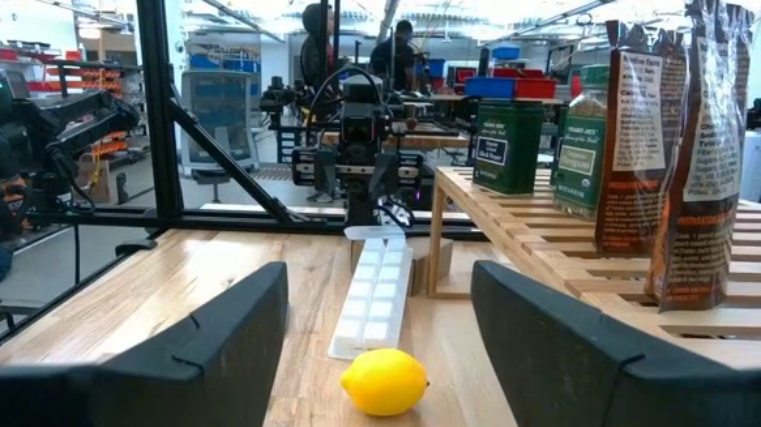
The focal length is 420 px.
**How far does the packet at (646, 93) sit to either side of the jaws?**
It's 14.9 centimetres to the right.

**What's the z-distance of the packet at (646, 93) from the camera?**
The depth is 21.9 centimetres.

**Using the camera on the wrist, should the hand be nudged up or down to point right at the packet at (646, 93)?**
Up, in its own frame.

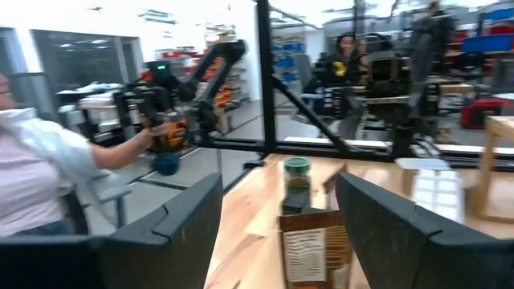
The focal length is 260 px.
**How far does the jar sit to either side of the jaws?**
It's 5.7 centimetres to the right.

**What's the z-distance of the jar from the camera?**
The depth is 42.6 centimetres.

